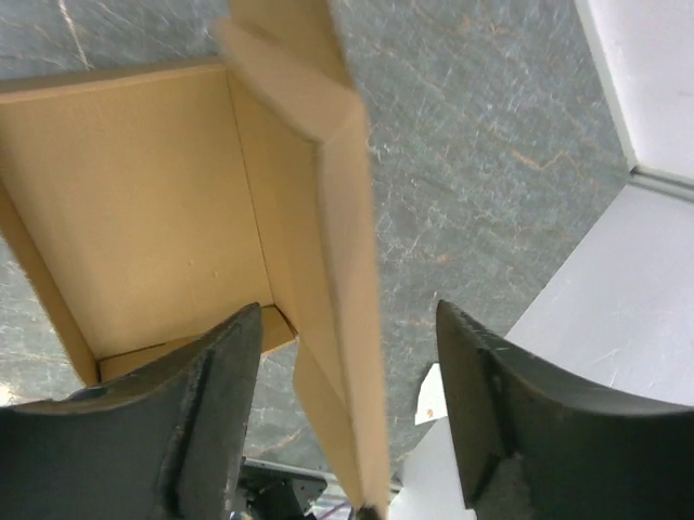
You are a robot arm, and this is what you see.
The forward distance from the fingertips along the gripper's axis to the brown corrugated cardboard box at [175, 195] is 20 centimetres.
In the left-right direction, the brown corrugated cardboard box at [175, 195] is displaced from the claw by 15 centimetres to the left.
